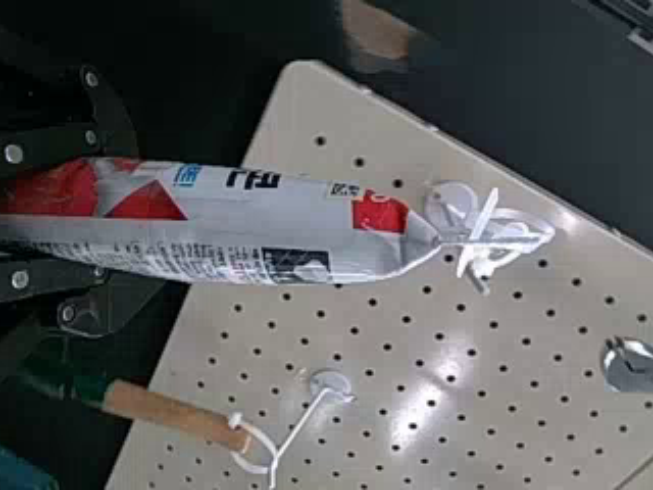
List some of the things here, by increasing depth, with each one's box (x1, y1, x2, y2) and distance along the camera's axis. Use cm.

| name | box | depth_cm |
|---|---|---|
| wooden handle tool | [18, 355, 251, 453] | 25.9 |
| white plastic hook | [229, 370, 355, 490] | 35.8 |

